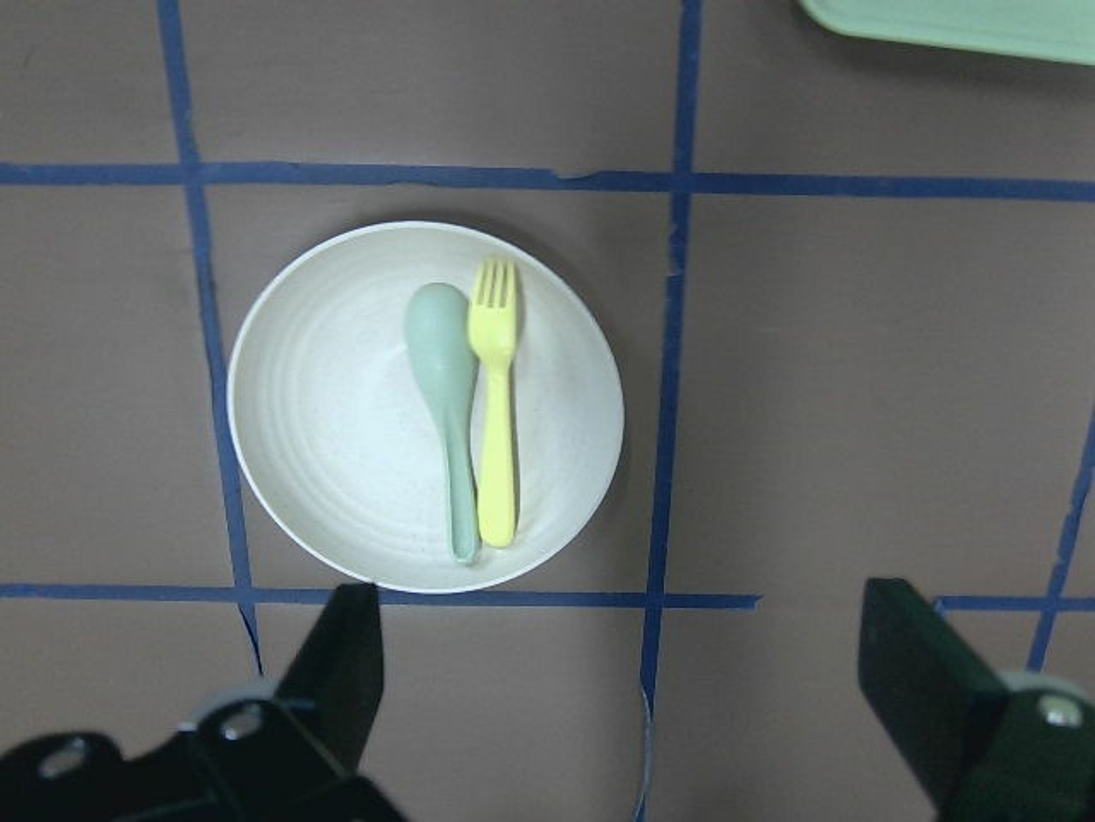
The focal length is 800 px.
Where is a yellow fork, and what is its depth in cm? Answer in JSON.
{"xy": [491, 315], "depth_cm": 39.6}
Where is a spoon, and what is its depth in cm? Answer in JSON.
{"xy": [435, 324], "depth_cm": 40.5}
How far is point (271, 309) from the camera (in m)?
0.395
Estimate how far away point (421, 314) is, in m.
0.405
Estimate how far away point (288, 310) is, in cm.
40.5
